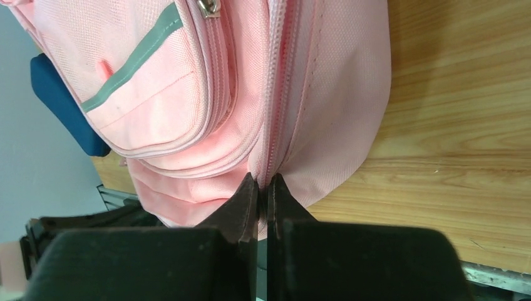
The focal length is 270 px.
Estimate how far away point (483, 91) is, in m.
0.123
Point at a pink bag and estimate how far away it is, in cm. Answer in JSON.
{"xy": [188, 94], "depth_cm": 16.4}
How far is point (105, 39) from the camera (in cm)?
19.2
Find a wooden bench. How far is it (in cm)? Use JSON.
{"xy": [451, 125], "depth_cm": 13.6}
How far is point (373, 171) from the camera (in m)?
0.175
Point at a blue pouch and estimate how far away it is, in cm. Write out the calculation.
Pixel: (58, 106)
Edges: (31, 60), (96, 155)
Size in the image = √((96 - 31)² + (155 - 60)²) = 115 px
Real size ≈ 21.0 cm
Depth = focal length × real size / size in the image = 270 × 21.0 / 115 = 49.3 cm
